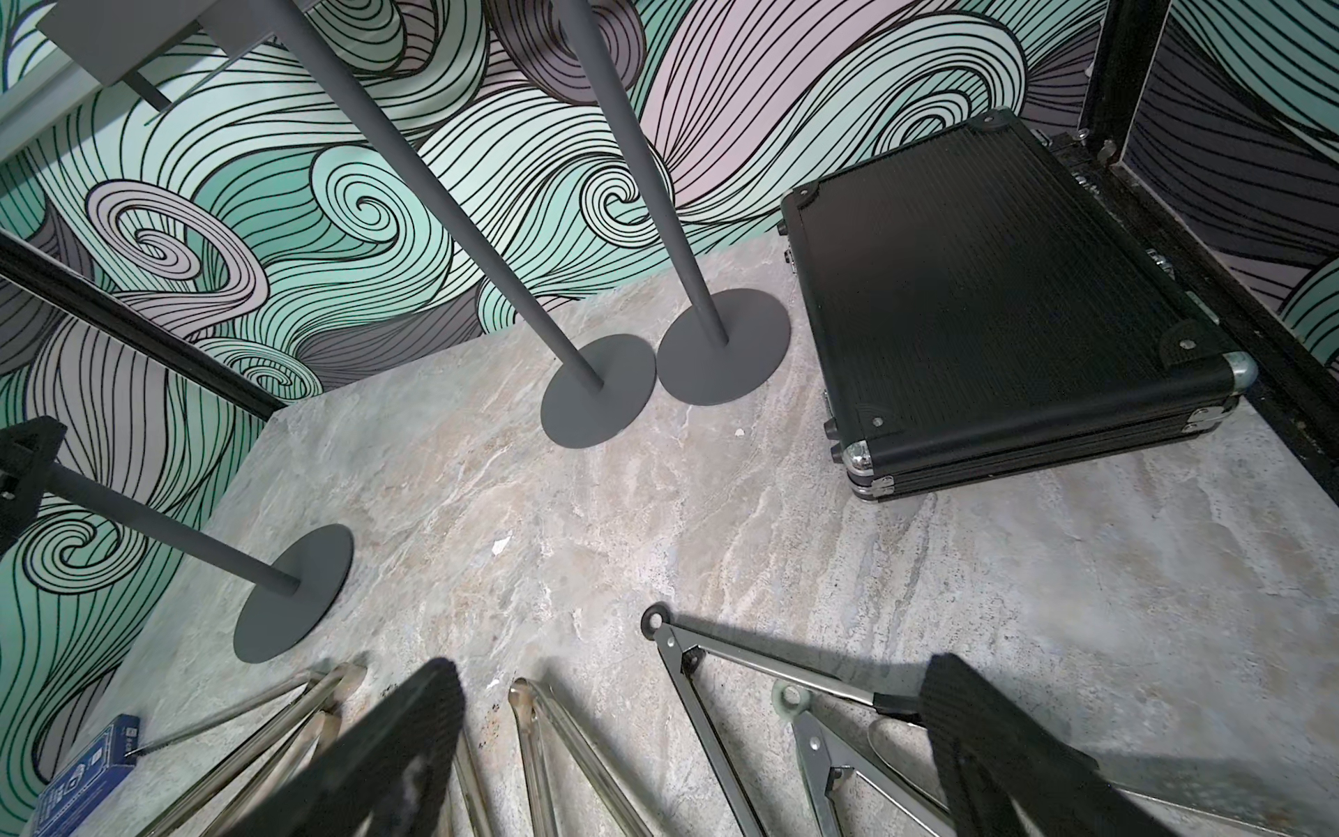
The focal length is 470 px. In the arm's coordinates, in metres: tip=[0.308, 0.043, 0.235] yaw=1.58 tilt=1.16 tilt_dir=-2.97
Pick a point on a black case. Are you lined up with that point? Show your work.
Black case: at (1015, 347)
Where the gripper would land, going straight down: (826, 767)
Offset right in the image ≈ 0.161 m
Offset up in the image ≈ 0.201 m
Image right, in the arm's axes = (cos(yaw), sin(yaw)) = (cos(1.58), sin(1.58)) = (-0.009, 1.000)
Image up, in the arm's axes = (-sin(yaw), cos(yaw)) = (-1.000, -0.009)
Move = offset right × image right + offset up × image up = 0.161 × (-0.009, 1.000) + 0.201 × (-1.000, -0.009) = (-0.202, 0.159) m
Goal = tip + move = (0.308, 0.043) + (-0.202, 0.159) = (0.106, 0.202) m
Distance to move = √((-0.202)² + 0.159²) = 0.257 m
Lined up (within 0.02 m)? 0.257 ≥ 0.02, so no
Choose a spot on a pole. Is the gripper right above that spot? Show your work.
Pole: at (304, 42)
Where the gripper would land, going straight down: (826, 767)
Offset right in the image ≈ -0.200 m
Offset up in the image ≈ 0.303 m
Image right, in the arm's axes = (cos(yaw), sin(yaw)) = (cos(1.58), sin(1.58)) = (-0.009, 1.000)
Image up, in the arm's axes = (-sin(yaw), cos(yaw)) = (-1.000, -0.009)
Move = offset right × image right + offset up × image up = -0.200 × (-0.009, 1.000) + 0.303 × (-1.000, -0.009) = (-0.301, -0.203) m
Goal = tip + move = (0.308, 0.043) + (-0.301, -0.203) = (0.007, -0.160) m
Distance to move = √((-0.301)² + (-0.203)²) = 0.363 m
Lined up (within 0.02 m)? 0.363 ≥ 0.02, so no
